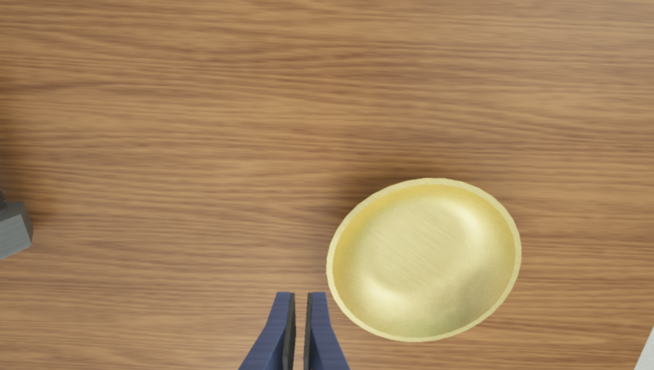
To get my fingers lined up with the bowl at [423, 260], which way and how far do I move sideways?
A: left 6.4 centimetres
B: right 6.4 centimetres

B: right 6.4 centimetres

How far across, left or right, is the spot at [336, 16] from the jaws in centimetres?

right 1.5 centimetres

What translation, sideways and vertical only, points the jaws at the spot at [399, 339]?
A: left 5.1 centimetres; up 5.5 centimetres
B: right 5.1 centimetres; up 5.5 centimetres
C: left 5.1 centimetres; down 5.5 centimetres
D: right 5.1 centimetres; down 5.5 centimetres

D: right 5.1 centimetres; down 5.5 centimetres

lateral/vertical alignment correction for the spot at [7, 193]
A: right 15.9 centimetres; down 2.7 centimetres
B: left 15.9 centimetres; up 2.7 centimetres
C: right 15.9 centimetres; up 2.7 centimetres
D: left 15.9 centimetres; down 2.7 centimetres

B: left 15.9 centimetres; up 2.7 centimetres

